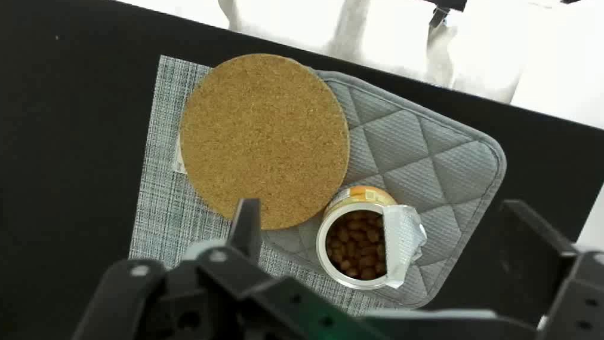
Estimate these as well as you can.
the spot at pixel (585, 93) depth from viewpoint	86.4 cm
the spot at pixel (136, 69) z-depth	47.3 cm
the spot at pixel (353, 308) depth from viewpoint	49.7 cm
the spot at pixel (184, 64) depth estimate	45.8 cm
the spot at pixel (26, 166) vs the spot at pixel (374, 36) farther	the spot at pixel (374, 36)
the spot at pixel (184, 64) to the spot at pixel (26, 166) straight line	24.4 cm
